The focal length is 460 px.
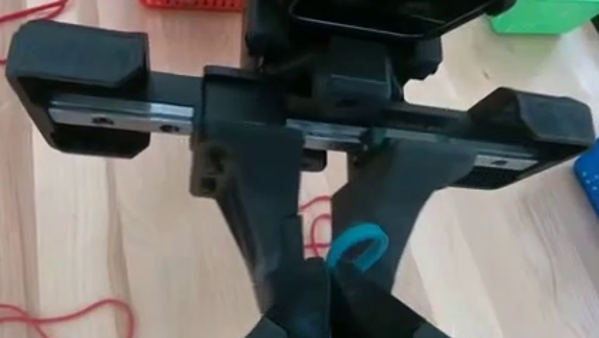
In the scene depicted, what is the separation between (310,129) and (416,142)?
34mm

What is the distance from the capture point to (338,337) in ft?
0.28

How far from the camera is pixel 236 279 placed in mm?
277

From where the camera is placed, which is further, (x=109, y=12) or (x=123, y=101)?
(x=109, y=12)

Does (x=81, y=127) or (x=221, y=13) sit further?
(x=221, y=13)

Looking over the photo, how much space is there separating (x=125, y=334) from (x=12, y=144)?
138mm

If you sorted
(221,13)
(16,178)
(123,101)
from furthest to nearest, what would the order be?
(221,13), (16,178), (123,101)

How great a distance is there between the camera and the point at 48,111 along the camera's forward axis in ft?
0.42

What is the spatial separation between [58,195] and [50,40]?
0.18 m

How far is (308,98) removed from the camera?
14.3cm

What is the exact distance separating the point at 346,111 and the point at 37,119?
93 mm

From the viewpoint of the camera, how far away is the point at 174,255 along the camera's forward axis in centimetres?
27.4

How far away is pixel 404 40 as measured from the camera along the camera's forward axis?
5.63 inches

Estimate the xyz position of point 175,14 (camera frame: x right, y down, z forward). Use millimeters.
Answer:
(-96, -119, 359)

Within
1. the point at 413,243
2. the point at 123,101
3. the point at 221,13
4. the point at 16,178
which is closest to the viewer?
the point at 123,101

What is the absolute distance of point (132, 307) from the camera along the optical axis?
25.4cm

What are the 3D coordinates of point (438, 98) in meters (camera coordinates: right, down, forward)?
(0.116, -0.059, 0.390)

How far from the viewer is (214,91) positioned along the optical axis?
13.2cm

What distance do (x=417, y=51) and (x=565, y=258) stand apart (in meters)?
0.28

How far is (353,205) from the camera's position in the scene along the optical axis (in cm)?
15.7

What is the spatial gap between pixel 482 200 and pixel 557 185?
78 mm

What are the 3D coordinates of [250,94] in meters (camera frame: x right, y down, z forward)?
(-0.015, -0.022, 0.137)

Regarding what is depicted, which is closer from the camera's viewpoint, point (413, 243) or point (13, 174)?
point (13, 174)
